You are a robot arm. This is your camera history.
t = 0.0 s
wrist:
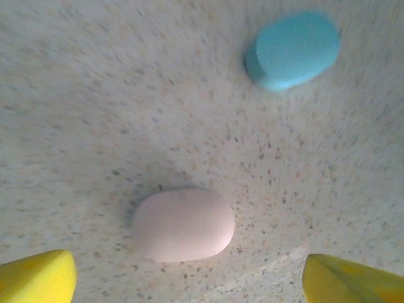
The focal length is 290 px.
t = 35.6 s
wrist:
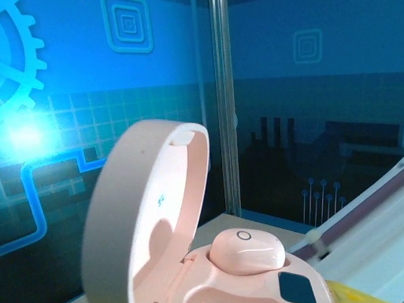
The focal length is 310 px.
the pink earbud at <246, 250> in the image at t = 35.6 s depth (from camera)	8.0 cm
